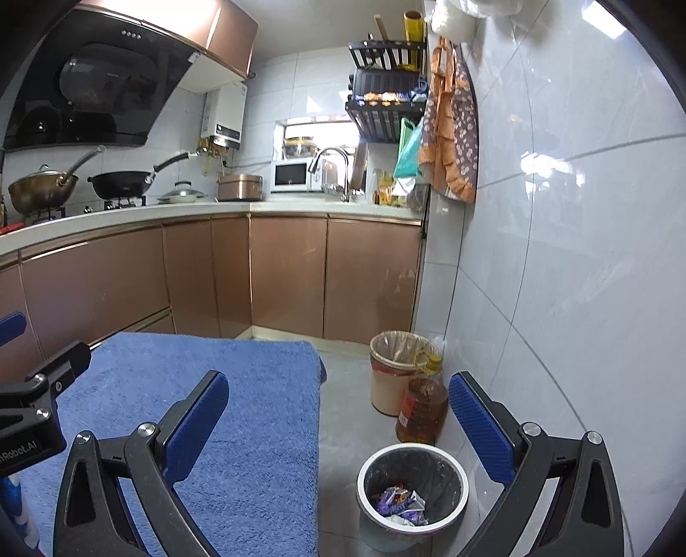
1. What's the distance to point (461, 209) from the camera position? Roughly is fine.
That's 908 millimeters.
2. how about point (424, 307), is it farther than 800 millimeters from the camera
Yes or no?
Yes
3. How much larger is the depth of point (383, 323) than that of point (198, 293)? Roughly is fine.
Something like 294 millimeters.
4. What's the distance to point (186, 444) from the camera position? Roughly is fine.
66 millimeters from the camera.
